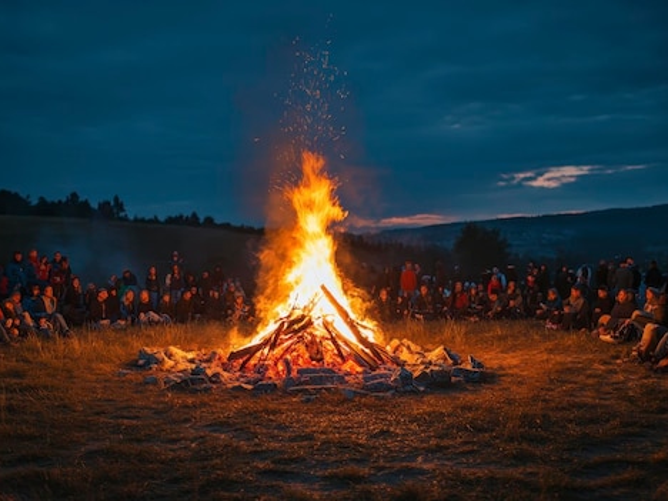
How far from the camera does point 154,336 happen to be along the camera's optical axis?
16692 millimetres

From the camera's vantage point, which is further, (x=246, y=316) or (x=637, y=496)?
(x=246, y=316)

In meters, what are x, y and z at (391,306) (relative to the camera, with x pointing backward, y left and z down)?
(-22.02, -1.80, 1.73)

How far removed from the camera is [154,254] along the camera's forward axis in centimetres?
4239

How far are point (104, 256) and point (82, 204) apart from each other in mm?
17162

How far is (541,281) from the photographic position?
885 inches

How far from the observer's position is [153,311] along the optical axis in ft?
67.1

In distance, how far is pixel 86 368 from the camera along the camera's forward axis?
12760mm

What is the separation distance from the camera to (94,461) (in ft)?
24.2

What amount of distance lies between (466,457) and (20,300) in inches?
570

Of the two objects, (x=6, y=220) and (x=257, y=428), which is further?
(x=6, y=220)

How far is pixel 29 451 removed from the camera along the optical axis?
7.64m

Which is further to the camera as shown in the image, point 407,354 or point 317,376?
point 407,354

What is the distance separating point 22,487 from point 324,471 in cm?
289

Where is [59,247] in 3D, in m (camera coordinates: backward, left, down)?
(-38.07, 14.86, -0.15)

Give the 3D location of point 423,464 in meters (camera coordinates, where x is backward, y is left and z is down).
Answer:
(-7.31, -0.92, 2.21)

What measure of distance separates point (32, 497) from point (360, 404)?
4.84 meters

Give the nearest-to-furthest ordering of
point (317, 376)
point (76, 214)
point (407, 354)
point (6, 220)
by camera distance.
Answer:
1. point (317, 376)
2. point (407, 354)
3. point (6, 220)
4. point (76, 214)

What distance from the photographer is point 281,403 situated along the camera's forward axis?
1028 cm

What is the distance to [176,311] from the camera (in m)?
20.6

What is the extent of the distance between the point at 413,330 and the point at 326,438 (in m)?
9.99

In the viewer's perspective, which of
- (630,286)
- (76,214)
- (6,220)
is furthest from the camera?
(76,214)

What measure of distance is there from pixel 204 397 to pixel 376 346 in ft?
12.7
